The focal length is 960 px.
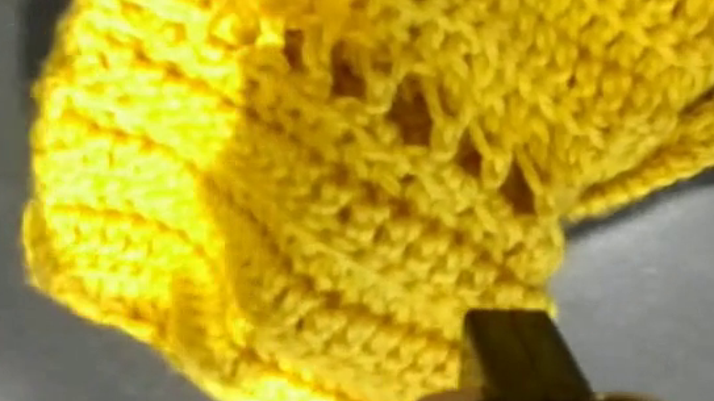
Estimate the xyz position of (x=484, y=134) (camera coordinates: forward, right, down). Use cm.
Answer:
(20.8, 2.7, -1.4)

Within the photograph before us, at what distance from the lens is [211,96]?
222 millimetres

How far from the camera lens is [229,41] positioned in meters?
0.219

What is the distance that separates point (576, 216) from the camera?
0.244 meters

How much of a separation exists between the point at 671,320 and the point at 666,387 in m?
0.020

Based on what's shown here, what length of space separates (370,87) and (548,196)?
0.047 m

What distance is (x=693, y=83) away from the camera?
21.7 cm

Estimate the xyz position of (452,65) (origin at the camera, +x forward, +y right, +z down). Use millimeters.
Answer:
(206, 20, -28)

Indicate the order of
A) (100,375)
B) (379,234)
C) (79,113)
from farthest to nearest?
(100,375) → (79,113) → (379,234)

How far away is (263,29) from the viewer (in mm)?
215

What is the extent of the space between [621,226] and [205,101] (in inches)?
4.38

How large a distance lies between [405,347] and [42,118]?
0.345ft

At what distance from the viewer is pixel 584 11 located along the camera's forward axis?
0.710 ft

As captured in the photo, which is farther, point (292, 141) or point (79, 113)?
point (79, 113)

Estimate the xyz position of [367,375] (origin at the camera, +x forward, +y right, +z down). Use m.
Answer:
(0.209, 0.002, 0.039)

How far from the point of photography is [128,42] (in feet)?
0.742

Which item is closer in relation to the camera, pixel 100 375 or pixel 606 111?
pixel 606 111

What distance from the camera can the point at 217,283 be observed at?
226 mm

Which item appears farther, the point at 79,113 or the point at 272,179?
the point at 79,113

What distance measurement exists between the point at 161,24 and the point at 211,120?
2.5cm

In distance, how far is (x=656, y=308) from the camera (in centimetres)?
25.6

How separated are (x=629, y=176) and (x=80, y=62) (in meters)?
0.133

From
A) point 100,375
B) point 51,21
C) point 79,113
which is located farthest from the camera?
point 100,375
